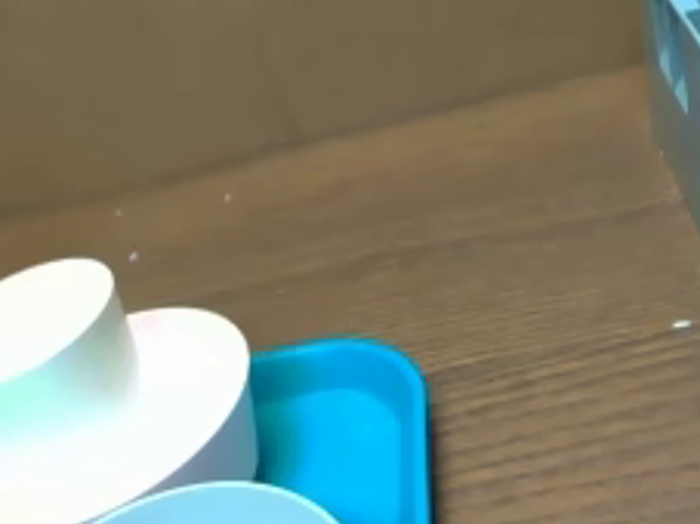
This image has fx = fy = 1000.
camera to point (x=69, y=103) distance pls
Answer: about 643 mm
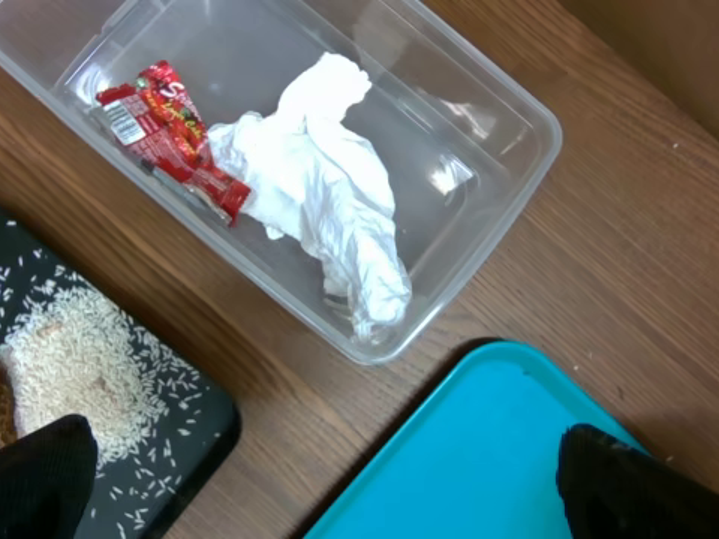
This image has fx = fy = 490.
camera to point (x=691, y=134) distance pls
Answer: about 430 mm
